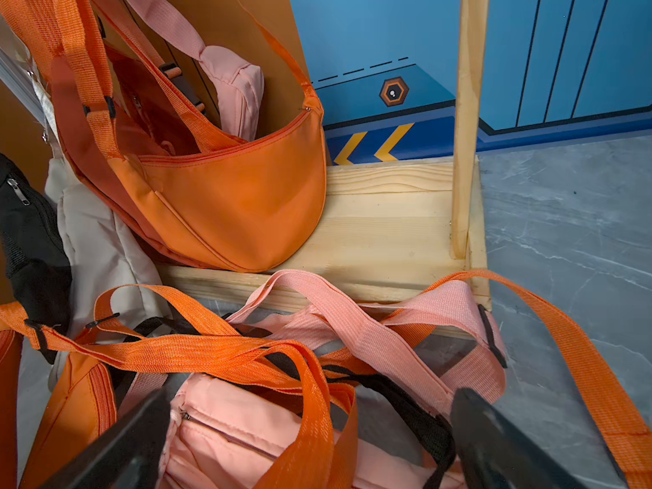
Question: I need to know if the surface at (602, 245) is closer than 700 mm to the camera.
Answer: Yes

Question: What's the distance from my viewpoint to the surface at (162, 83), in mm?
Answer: 304

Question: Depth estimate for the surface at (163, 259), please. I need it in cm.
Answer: 41.8

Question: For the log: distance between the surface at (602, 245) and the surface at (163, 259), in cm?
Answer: 55.7

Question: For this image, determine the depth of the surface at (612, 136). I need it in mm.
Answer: 452

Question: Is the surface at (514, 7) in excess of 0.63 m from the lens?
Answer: No

